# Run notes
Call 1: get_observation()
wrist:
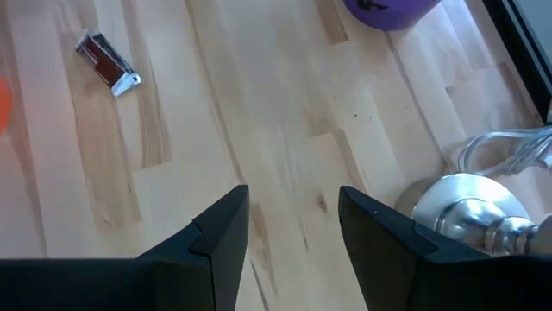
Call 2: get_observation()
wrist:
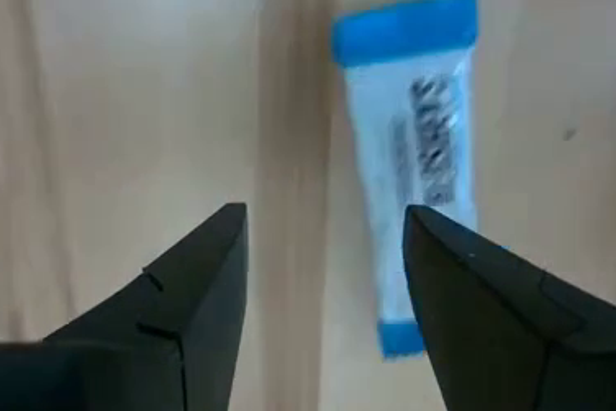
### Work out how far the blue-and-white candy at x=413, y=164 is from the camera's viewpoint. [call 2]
That's 12.6 cm.

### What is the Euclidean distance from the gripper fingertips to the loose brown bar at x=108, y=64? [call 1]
Looks like 27.3 cm.

